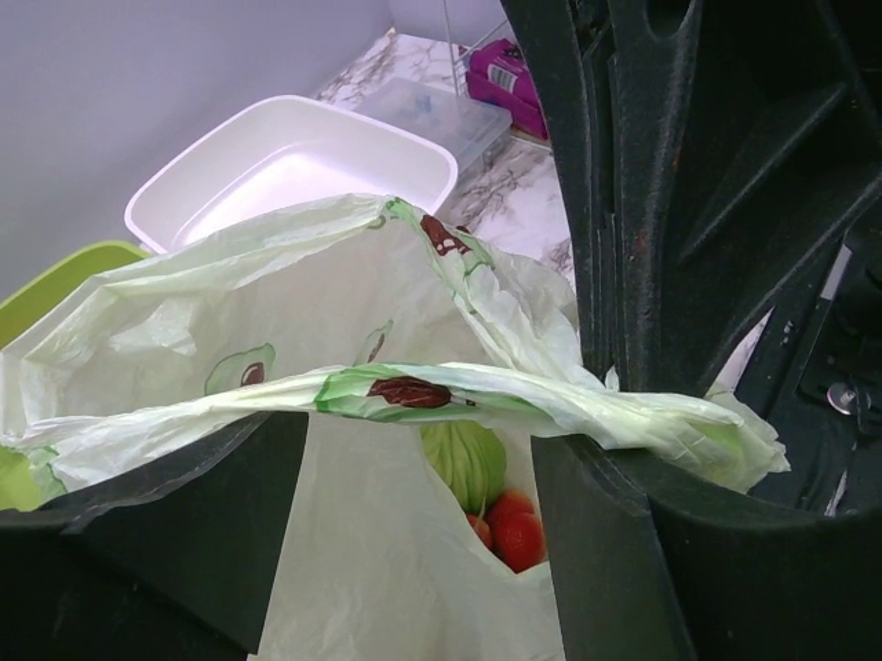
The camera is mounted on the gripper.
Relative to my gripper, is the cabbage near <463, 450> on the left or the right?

right

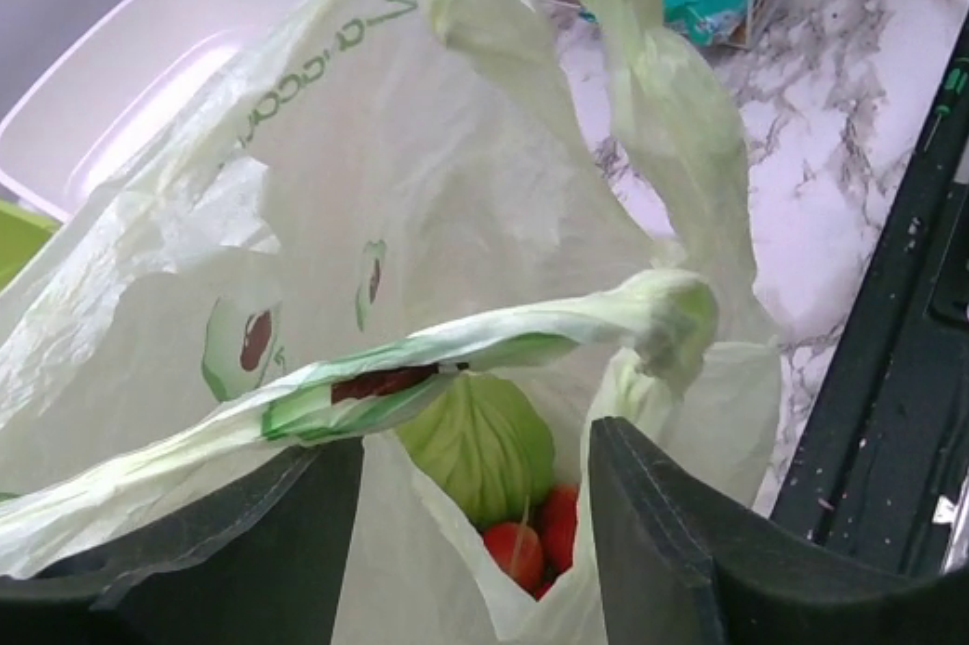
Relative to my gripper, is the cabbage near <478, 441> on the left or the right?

left

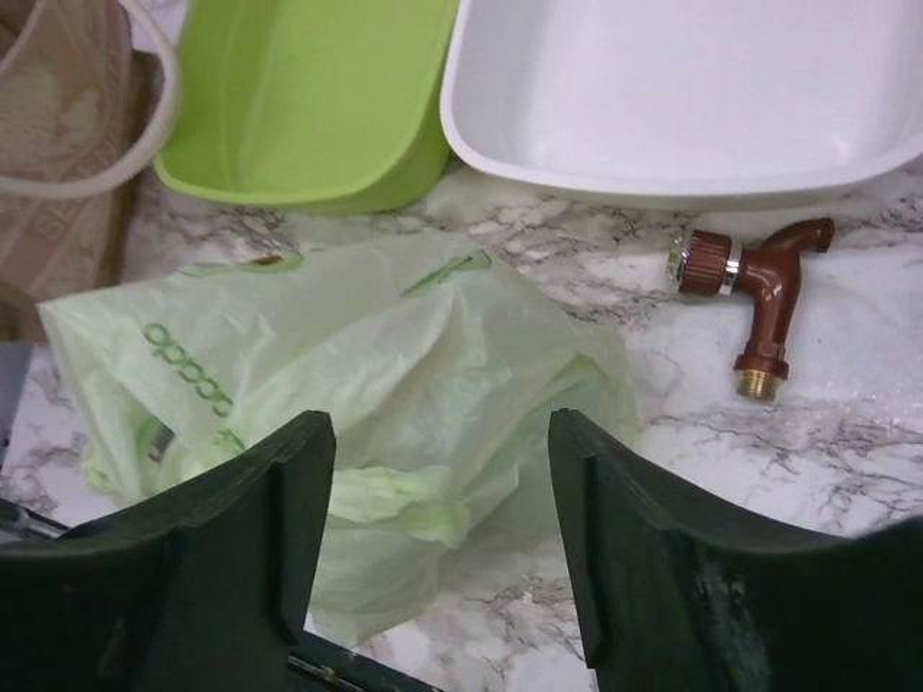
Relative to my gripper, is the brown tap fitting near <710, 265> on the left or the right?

right

